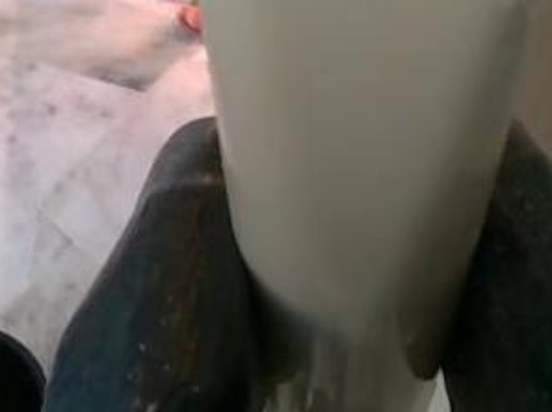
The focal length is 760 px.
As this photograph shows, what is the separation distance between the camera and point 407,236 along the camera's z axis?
0.199ft

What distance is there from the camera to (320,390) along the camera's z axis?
77 mm

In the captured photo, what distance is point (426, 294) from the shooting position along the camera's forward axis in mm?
65

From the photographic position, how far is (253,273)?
6.8 cm

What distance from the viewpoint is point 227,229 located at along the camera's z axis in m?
0.067
